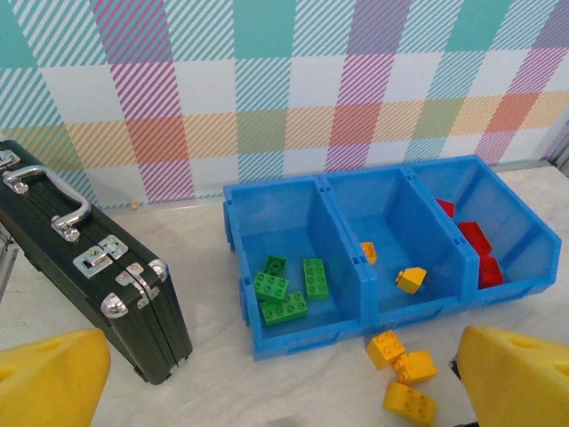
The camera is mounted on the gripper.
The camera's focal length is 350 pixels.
If the wrist turned the camera away from the yellow brick seen at [384, 349], would it be turning right or left?
=> Left.
At the same distance, could all of the yellow brick seen at [384, 349] be captured in a frame sized to just contain the blue tray seen at [318, 215]?
=> Yes.
Placing a thin print of this photo face down on a lightbox and looking down through the paper, which side would the black case seen at [113, 279] appear on: left or right?
=> Right.
